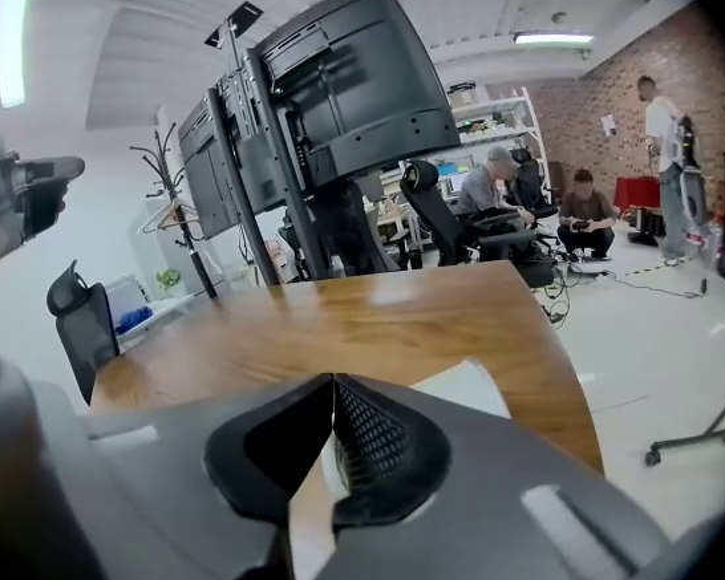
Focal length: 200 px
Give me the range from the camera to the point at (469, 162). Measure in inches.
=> Its depth is about 94.4 inches.
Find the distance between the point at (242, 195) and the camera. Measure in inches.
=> About 20.2 inches from the camera.
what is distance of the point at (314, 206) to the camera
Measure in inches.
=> That's 40.8 inches.
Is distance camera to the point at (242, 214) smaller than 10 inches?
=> no
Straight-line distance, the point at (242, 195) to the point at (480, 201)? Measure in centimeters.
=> approx 158.7 centimeters
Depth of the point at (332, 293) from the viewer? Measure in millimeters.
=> Roughly 413 millimeters.
